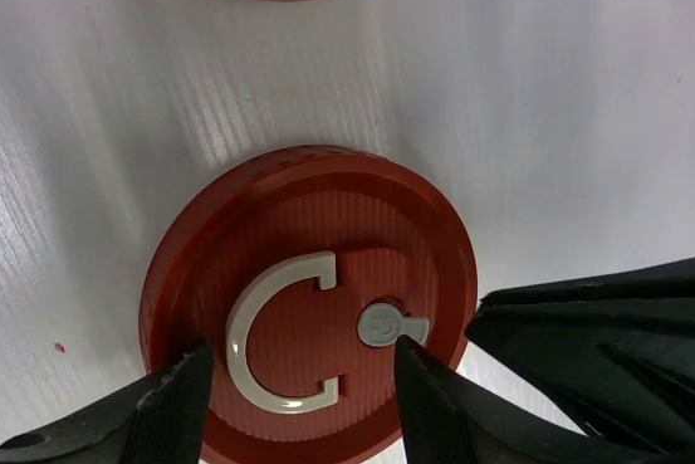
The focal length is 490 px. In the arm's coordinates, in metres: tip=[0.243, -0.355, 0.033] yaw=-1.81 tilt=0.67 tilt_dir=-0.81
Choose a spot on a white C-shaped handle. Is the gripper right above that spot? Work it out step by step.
White C-shaped handle: pixel (238, 341)
Going straight down, the gripper lands at: (289, 337)
Gap right in the image ≈ -0.017 m
Gap up in the image ≈ 0.002 m
Image right, in the arm's axes = (cos(yaw), sin(yaw)) = (cos(-1.81), sin(-1.81)) = (-0.237, -0.972)
Image up, in the arm's axes = (-sin(yaw), cos(yaw)) = (0.972, -0.237)
Move = gap right · image right + gap up · image up = -0.017 · (-0.237, -0.972) + 0.002 · (0.972, -0.237) = (0.006, 0.016) m
Goal = tip + move = (0.243, -0.355) + (0.006, 0.016) = (0.249, -0.339) m
Distance to move = √(0.006² + 0.016²) = 0.017 m
Lined up (within 0.02 m)? 0.017 < 0.02, so yes
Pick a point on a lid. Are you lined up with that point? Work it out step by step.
Lid: pixel (397, 234)
Going straight down, the gripper lands at: (289, 337)
Gap right in the image ≈ 0.039 m
Gap up in the image ≈ 0.029 m
Image right, in the arm's axes = (cos(yaw), sin(yaw)) = (cos(-1.81), sin(-1.81)) = (-0.237, -0.972)
Image up, in the arm's axes = (-sin(yaw), cos(yaw)) = (0.972, -0.237)
Move = gap right · image right + gap up · image up = 0.039 · (-0.237, -0.972) + 0.029 · (0.972, -0.237) = (0.019, -0.045) m
Goal = tip + move = (0.243, -0.355) + (0.019, -0.045) = (0.262, -0.400) m
Distance to move = √(0.019² + (-0.045)²) = 0.049 m
Lined up (within 0.02 m)? 0.049 ≥ 0.02, so no
